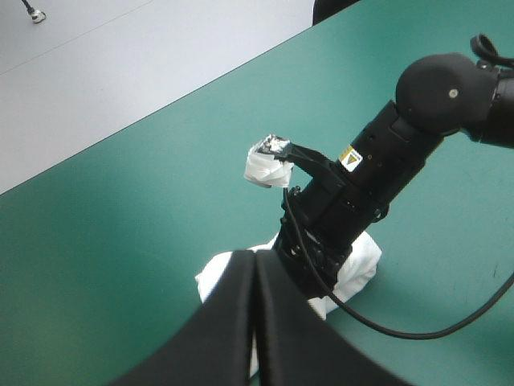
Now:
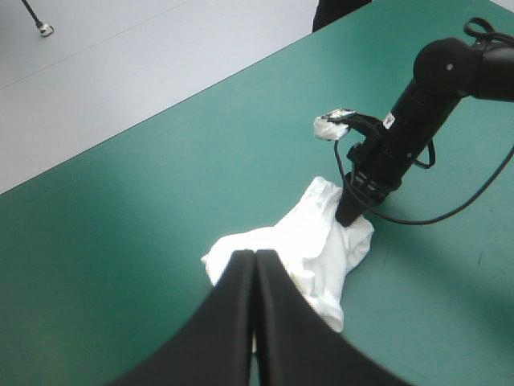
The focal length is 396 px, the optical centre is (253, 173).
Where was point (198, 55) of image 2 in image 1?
[195, 43]
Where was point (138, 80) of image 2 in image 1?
[133, 68]
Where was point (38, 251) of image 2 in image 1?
[30, 262]
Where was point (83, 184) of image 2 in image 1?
[75, 190]
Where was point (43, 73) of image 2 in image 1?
[36, 62]
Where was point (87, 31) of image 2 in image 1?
[79, 18]
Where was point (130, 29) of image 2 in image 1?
[124, 15]
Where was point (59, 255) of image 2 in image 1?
[52, 266]
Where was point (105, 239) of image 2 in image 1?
[100, 249]
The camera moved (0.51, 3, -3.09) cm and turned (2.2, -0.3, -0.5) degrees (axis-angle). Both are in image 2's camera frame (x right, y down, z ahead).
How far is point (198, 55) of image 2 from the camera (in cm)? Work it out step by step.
Match in image 1: (195, 43)
Lens distortion: small
With the camera's turn undone = (195, 43) rotated by (-2.2, 0.3, 0.5) degrees = (199, 59)
Shift in y = 59 - 55 = 4 px, too small to triangulate
Depth ~ 220.4 cm
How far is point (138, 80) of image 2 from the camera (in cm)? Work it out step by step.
Match in image 1: (133, 68)
Lens distortion: small
With the camera's turn undone = (133, 68) rotated by (-2.2, 0.3, 0.5) degrees = (137, 83)
Shift in y = 83 - 80 = 3 px, too small to triangulate
Depth ~ 216.2 cm
